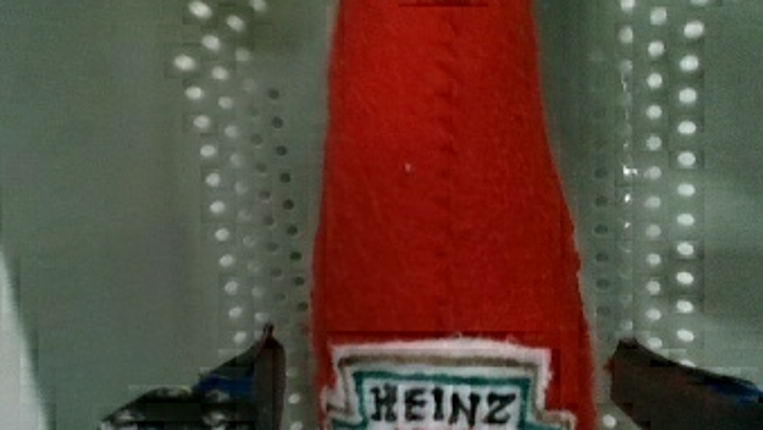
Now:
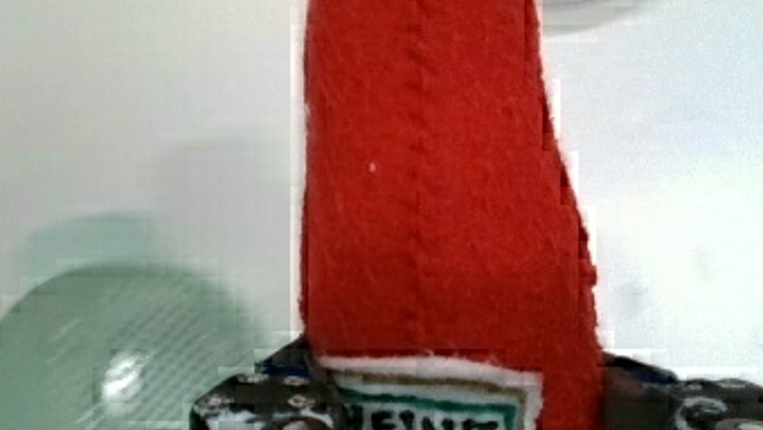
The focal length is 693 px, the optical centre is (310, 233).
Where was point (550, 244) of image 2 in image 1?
moved
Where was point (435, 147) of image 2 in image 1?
moved
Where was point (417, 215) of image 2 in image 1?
moved
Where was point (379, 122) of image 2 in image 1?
moved
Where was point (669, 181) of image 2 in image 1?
out of view
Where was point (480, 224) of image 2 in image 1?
moved
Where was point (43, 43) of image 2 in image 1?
out of view
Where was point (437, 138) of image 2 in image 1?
moved
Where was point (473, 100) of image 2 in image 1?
moved
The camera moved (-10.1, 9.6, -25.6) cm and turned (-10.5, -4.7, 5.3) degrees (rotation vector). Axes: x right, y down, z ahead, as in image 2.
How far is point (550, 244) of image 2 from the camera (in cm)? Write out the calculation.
Same point in image 1: it moved, so can't triangulate
Estimated depth ≈ 14.3 cm
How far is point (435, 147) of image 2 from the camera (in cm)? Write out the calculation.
Same point in image 1: it moved, so can't triangulate
Estimated depth ≈ 14.2 cm
